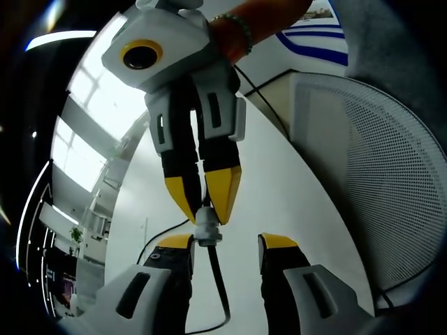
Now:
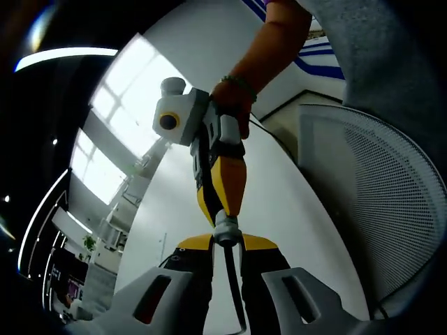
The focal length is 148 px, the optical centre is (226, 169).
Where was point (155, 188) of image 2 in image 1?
[134, 170]
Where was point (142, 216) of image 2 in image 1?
[123, 200]
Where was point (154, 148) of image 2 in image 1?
[133, 129]
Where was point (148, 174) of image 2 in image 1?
[127, 156]
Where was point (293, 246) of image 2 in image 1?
[289, 229]
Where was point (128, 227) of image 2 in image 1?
[110, 214]
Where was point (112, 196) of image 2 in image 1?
[93, 182]
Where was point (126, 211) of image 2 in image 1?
[108, 196]
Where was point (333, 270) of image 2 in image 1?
[335, 256]
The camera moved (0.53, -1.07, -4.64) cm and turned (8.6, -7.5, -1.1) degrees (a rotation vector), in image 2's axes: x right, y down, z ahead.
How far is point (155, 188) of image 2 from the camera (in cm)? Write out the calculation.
Match in image 1: (134, 170)
Lens distortion: too large to triangulate
Depth by eye ≈ 114.0 cm
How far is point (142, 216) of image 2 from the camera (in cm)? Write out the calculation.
Match in image 1: (123, 200)
Lens distortion: too large to triangulate
Depth by eye ≈ 92.9 cm
